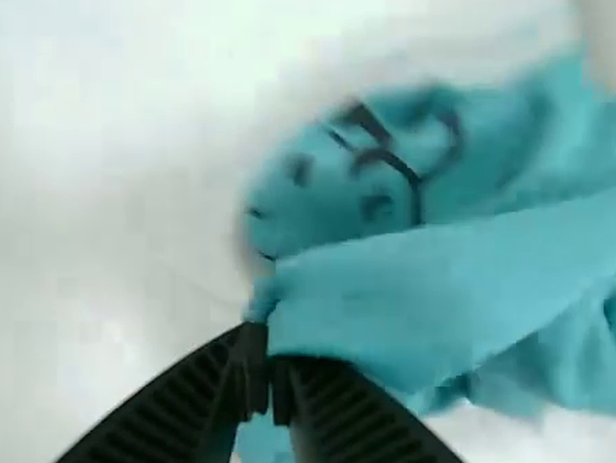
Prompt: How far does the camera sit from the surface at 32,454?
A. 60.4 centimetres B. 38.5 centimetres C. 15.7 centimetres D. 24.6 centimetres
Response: D.

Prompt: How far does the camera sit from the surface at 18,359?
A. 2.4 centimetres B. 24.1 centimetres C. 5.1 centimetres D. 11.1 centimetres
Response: B.

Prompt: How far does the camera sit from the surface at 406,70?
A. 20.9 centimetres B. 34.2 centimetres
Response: A.

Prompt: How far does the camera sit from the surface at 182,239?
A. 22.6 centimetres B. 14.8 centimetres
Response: A.

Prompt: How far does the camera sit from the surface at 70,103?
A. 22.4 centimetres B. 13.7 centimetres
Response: A.

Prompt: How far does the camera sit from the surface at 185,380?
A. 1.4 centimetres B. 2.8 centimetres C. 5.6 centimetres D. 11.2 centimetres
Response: D.

